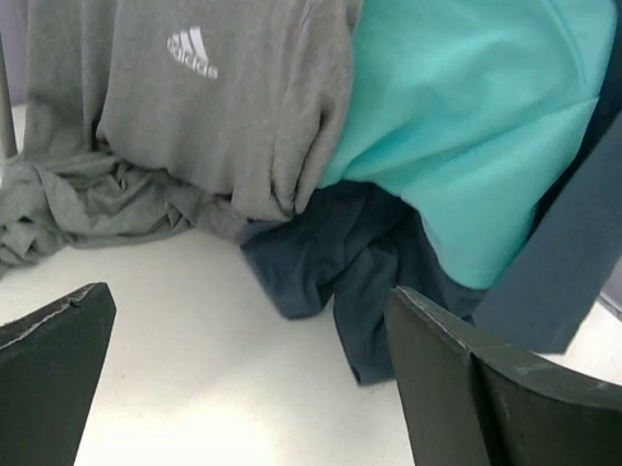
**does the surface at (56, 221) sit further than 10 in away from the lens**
yes

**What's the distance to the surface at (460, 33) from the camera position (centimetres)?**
31.7 cm

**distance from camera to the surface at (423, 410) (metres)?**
0.117 m

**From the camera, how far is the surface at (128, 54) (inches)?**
16.9 in

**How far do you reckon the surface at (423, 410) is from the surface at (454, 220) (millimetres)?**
268 mm

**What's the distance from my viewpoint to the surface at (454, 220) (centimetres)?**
36.9 cm

